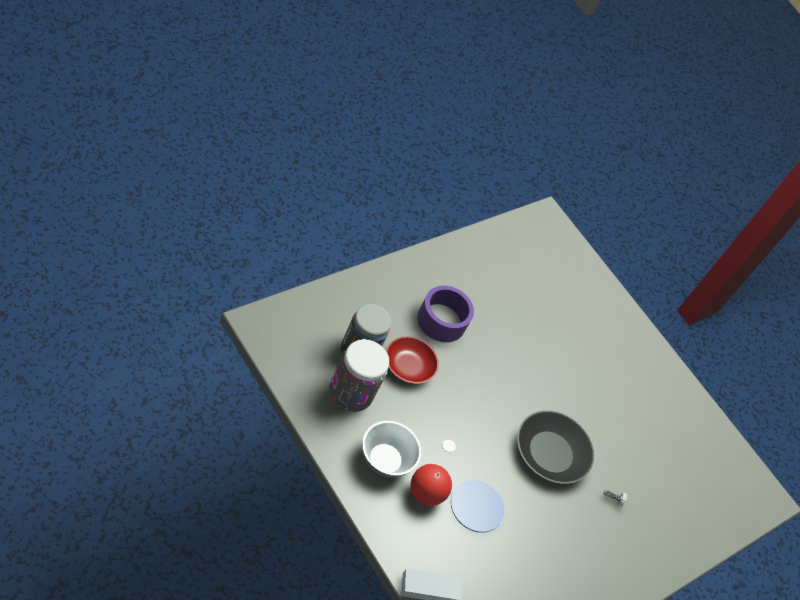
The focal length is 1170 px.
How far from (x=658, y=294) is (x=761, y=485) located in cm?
142.3

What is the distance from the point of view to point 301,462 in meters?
2.85

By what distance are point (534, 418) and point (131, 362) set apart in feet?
3.96

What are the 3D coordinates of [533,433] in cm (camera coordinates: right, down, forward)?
(23.6, 23.6, 206.5)

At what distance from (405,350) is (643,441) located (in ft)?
1.53

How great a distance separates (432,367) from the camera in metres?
2.08

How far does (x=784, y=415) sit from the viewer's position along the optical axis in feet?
11.11

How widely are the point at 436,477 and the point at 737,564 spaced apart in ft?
4.81

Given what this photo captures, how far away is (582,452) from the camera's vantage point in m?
2.06

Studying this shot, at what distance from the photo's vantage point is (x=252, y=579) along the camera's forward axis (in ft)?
8.65

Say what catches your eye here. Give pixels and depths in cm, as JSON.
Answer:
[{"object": "bowl", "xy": [391, 449], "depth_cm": 196.5}, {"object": "coaster", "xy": [477, 506], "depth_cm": 194.9}]

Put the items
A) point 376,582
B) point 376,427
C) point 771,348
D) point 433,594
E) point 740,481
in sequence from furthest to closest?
point 771,348, point 376,582, point 740,481, point 376,427, point 433,594

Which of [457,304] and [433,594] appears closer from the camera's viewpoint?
[433,594]

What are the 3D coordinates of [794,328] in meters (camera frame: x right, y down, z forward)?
(1.218, 0.088, 3.606)

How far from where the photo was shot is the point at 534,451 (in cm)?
204.6

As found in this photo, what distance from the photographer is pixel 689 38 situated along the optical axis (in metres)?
4.34

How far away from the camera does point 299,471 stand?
2830mm

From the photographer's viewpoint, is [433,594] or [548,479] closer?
[433,594]
